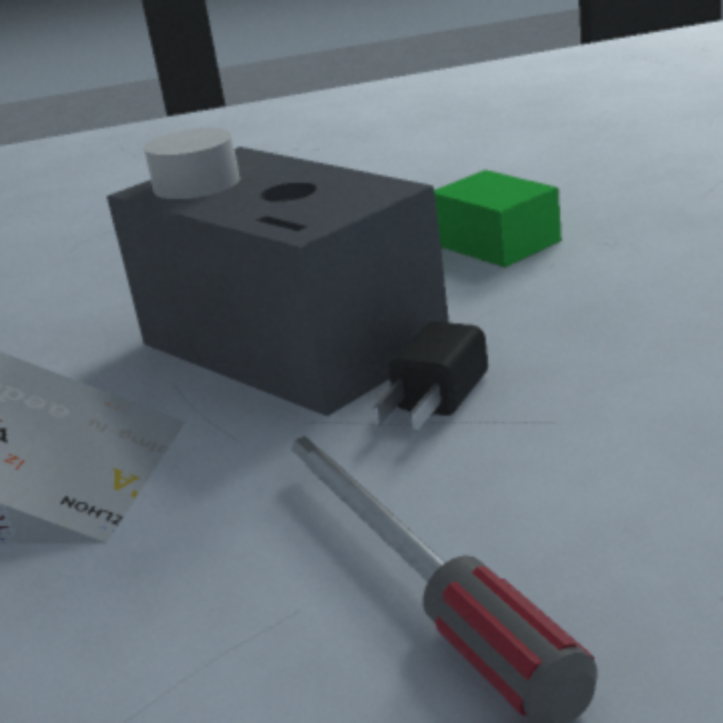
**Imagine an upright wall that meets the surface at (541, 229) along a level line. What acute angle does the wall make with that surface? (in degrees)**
0

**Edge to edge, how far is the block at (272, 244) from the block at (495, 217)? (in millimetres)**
61

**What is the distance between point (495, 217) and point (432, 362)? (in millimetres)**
117

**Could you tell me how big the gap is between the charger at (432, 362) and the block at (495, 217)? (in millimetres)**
85

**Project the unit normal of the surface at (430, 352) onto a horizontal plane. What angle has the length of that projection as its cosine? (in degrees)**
89

